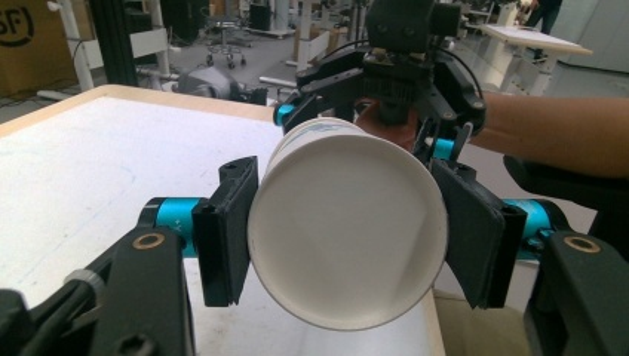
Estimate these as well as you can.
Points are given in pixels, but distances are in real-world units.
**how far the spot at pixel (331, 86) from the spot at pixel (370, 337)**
17.8 centimeters.

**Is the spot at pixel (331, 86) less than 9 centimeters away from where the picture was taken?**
Nope.

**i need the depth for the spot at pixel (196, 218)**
7.4 centimeters.

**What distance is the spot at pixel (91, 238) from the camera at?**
27.7 centimeters.

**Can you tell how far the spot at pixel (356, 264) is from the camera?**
8.5 centimeters.

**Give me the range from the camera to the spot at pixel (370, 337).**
22.8 centimeters.

